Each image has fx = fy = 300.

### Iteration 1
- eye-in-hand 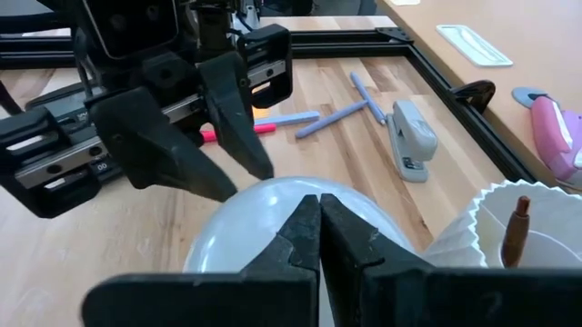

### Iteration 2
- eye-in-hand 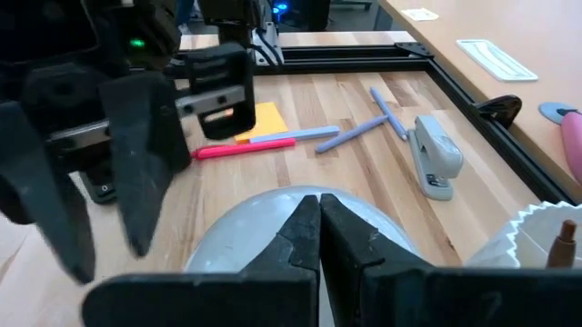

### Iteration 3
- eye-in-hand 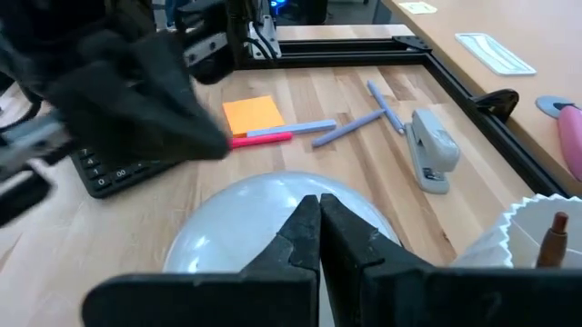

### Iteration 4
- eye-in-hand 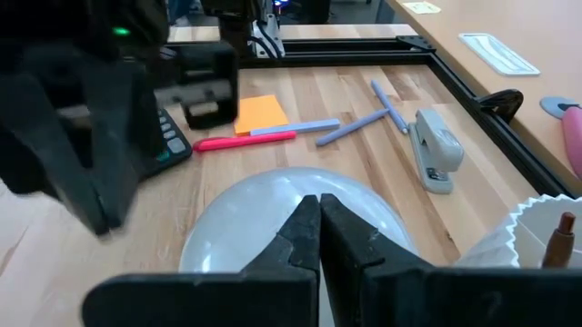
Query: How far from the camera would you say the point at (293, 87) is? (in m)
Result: 0.394
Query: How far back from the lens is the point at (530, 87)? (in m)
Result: 0.419
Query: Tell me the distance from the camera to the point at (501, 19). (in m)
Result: 0.552
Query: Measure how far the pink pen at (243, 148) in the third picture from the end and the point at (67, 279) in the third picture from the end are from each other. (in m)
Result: 0.190
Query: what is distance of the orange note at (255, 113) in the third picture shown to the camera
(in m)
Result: 0.356
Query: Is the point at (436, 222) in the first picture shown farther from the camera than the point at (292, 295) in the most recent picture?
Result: Yes.
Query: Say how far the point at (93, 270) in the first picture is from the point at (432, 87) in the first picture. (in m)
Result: 0.445
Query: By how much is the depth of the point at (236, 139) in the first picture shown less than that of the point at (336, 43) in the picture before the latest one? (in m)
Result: 0.304
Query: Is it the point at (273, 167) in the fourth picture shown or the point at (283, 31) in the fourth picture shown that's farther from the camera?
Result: point at (283, 31) in the fourth picture shown
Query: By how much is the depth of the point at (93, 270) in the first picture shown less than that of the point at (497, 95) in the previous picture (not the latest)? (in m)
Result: 0.133
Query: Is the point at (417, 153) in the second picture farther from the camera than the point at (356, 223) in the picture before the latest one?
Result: Yes.
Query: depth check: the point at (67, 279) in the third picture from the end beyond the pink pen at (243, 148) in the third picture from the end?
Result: No.
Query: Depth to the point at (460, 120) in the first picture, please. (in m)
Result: 0.374
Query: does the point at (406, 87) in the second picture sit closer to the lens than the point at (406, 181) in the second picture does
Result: No.
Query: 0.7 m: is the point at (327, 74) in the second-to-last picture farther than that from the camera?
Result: No.
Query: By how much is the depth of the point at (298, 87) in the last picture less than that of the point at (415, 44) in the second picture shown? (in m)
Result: 0.095
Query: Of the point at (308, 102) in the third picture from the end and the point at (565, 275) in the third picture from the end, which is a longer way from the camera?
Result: point at (308, 102) in the third picture from the end
